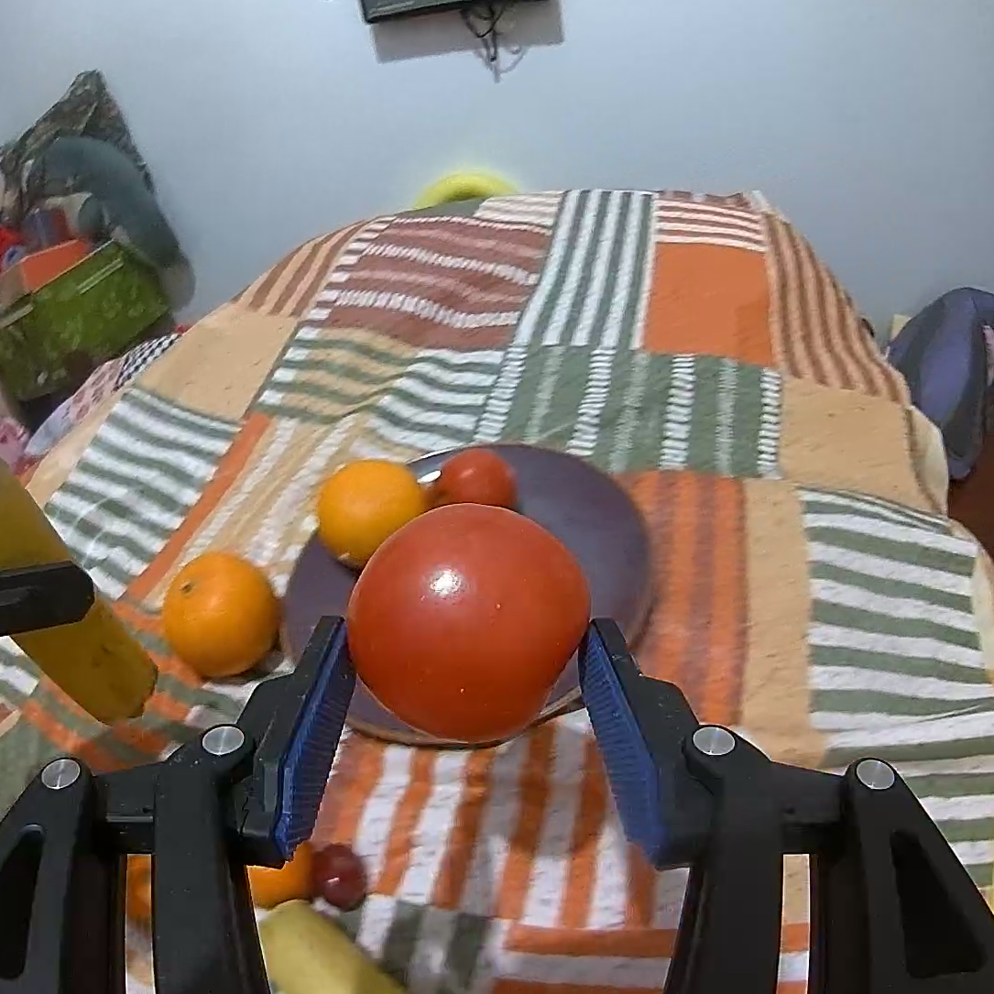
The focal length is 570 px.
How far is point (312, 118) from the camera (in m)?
1.101
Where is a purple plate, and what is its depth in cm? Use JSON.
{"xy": [599, 530], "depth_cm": 28.6}
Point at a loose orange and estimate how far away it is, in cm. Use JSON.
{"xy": [221, 613], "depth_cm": 25.2}
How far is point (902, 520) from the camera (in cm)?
26.3
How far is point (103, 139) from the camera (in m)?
1.099
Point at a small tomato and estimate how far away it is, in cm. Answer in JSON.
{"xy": [475, 480], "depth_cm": 29.4}
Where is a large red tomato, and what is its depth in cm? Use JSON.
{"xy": [471, 617], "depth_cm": 9.8}
